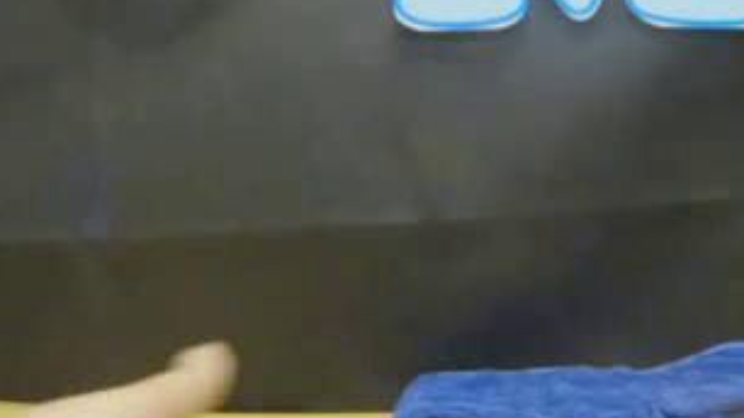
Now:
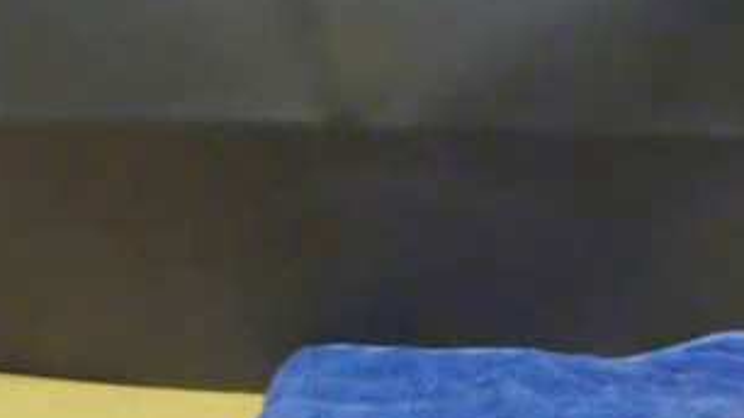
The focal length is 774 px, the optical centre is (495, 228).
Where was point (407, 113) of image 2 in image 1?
[477, 208]
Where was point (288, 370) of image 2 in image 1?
[412, 388]
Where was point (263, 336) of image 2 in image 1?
[387, 371]
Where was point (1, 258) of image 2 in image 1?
[203, 327]
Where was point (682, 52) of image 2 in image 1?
[666, 143]
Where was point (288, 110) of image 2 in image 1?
[396, 213]
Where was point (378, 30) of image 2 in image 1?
[450, 154]
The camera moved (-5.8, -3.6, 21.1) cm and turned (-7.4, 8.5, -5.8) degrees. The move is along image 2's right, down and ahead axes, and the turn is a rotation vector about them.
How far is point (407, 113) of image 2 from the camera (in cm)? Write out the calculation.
Match in image 1: (477, 208)
Lens distortion: too large to triangulate
Estimated depth ≈ 46.6 cm
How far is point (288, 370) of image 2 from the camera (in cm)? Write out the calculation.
Match in image 1: (412, 388)
Lens distortion: too large to triangulate
Estimated depth ≈ 45.7 cm
